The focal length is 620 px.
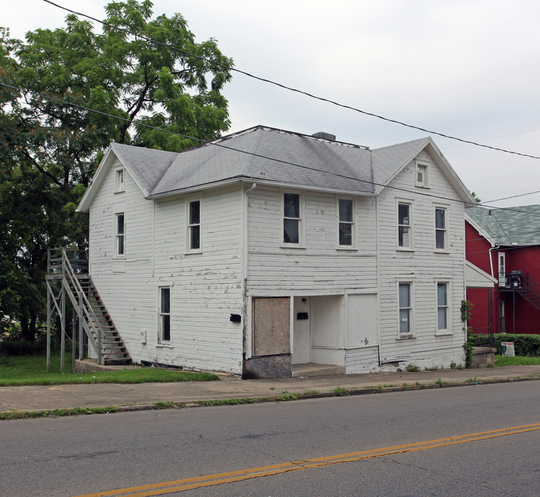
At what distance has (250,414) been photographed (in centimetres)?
1149

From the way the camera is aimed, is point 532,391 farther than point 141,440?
Yes

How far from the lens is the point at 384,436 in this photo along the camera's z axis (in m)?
9.25

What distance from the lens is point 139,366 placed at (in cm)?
2130

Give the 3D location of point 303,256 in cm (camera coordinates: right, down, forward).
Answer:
(103, 24, 1898)

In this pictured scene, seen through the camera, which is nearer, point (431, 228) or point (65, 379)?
point (65, 379)

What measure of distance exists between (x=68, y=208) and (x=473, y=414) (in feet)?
71.7

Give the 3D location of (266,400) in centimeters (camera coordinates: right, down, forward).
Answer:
(-8, 339, 1375)

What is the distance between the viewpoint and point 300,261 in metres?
18.9

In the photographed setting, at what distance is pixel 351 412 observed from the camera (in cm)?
1181

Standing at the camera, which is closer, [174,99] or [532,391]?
[532,391]

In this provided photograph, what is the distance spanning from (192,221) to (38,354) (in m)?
20.7

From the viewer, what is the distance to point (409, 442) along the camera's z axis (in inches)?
348

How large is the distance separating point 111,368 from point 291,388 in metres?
7.81

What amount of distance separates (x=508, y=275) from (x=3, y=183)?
31.0m

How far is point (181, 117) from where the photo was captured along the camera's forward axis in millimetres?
31953

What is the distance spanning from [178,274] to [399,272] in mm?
7791

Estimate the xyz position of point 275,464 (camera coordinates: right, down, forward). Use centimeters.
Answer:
(7, 262, 748)

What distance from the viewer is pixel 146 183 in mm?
21453

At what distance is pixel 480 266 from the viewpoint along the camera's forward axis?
40344mm

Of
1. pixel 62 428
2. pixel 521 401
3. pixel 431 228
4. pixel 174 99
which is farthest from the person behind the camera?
pixel 174 99

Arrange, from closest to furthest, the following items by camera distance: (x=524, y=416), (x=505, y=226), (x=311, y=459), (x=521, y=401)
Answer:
(x=311, y=459) < (x=524, y=416) < (x=521, y=401) < (x=505, y=226)

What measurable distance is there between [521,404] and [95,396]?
9.14 metres
